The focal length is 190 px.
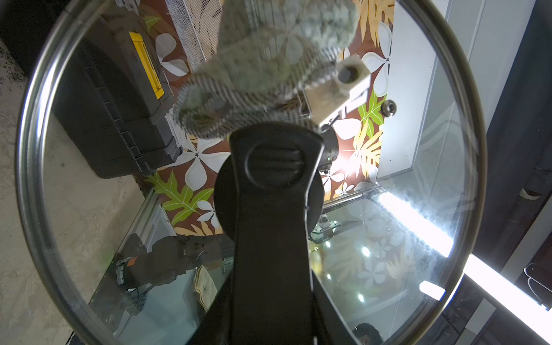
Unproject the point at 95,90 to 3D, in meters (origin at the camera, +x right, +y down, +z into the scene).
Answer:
(-0.333, -0.138, 0.359)

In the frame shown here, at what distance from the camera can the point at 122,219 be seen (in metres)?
0.491

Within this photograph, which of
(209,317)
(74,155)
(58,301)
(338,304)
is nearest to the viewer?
(209,317)

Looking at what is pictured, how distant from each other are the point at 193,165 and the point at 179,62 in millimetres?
306

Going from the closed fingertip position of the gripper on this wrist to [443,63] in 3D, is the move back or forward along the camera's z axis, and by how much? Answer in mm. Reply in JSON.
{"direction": "forward", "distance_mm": 26}

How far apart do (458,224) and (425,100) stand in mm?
959

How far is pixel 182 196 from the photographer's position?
2.376 ft

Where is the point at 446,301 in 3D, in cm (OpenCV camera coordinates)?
(11.9, 8.5, 13.3)

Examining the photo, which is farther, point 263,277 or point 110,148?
point 110,148

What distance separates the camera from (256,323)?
66 mm

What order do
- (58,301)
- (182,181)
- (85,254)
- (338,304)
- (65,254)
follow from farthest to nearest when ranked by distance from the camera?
1. (338,304)
2. (182,181)
3. (85,254)
4. (65,254)
5. (58,301)

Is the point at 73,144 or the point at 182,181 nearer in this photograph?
the point at 73,144

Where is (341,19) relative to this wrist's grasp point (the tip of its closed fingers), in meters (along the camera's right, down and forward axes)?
(0.045, -0.146, 0.036)

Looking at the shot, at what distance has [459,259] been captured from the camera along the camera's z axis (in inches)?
5.21

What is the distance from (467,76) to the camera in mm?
117

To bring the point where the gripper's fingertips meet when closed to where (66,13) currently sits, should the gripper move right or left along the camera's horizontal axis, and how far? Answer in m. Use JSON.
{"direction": "left", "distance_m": 0.110}

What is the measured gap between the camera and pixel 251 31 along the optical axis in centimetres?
12.2

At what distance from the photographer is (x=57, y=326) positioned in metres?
0.293

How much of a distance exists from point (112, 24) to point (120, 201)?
0.376m

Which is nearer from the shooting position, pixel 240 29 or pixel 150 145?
pixel 240 29

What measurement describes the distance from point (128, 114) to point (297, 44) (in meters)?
0.419

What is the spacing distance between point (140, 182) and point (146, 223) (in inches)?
5.34

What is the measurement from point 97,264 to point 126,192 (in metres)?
0.198

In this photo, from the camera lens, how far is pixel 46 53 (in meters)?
0.107

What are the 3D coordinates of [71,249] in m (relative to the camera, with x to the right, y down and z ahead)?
(-0.362, 0.135, 0.345)

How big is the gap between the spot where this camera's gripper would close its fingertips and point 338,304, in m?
1.015

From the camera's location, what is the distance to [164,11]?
0.509m
